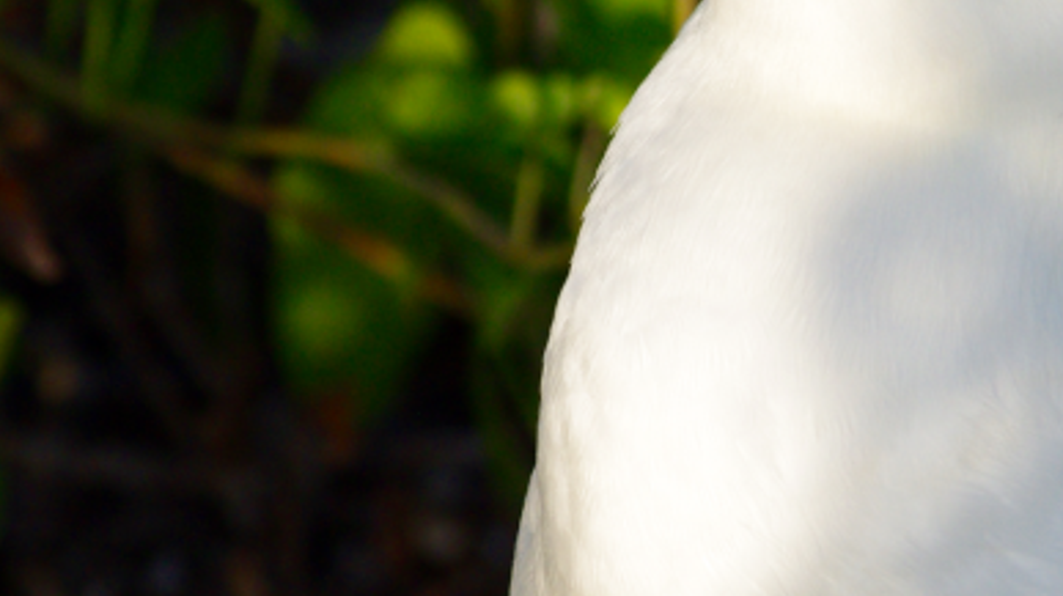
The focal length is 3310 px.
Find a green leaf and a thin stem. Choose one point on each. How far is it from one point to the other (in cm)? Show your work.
Green leaf: at (339, 311), depth ≈ 49.1 cm
Thin stem: at (218, 138), depth ≈ 45.7 cm
Difference in the image plane ≈ 3.1 cm
Depth difference = 49.1 - 45.7 = 3.4 cm
Total distance = √(difference in the image plane² + depth difference²) = √(3.1² + 3.4²) = 4.6 cm
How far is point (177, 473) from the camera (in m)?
0.580
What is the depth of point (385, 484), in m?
0.596
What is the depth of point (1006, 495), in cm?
31.6
